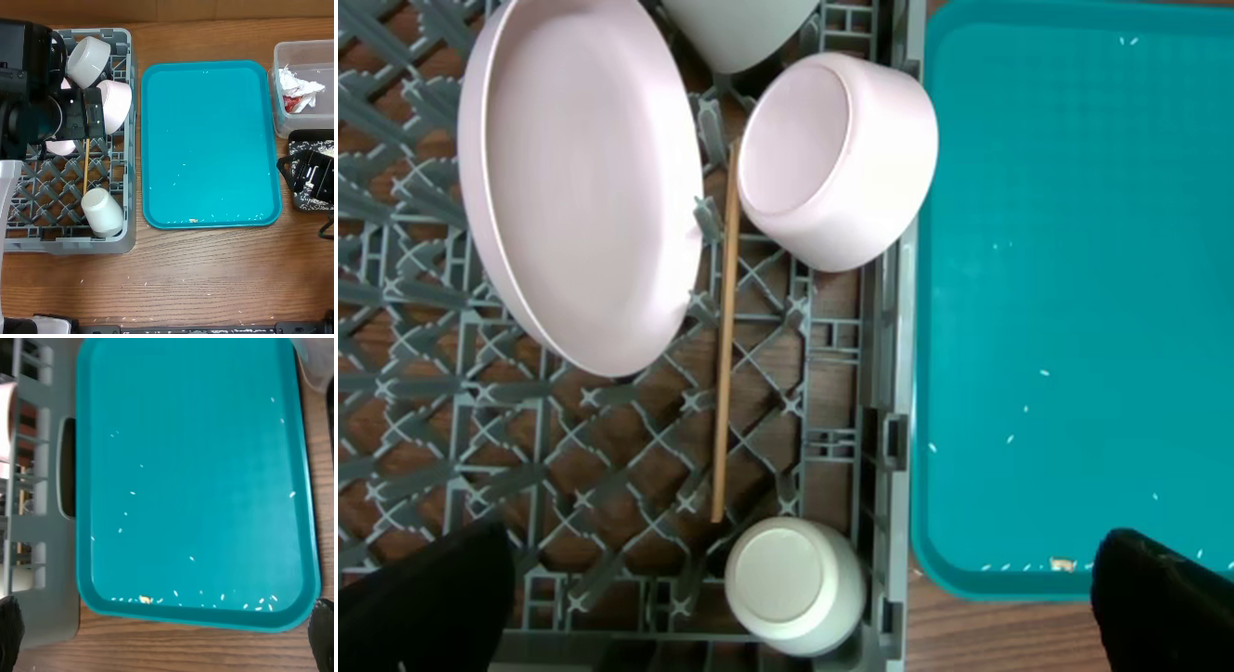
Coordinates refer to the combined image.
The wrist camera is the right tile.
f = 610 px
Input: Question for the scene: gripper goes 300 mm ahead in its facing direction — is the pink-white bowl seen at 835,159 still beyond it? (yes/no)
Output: no
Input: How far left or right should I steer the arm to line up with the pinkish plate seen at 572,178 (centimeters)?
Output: 11.1 cm left, more or less.
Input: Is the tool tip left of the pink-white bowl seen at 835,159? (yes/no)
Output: yes
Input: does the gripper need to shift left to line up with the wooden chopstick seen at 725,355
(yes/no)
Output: yes
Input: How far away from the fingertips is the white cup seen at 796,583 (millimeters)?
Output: Around 217 mm to the white cup seen at 796,583.
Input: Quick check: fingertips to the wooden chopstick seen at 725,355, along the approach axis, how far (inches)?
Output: Close to 10.2 in.
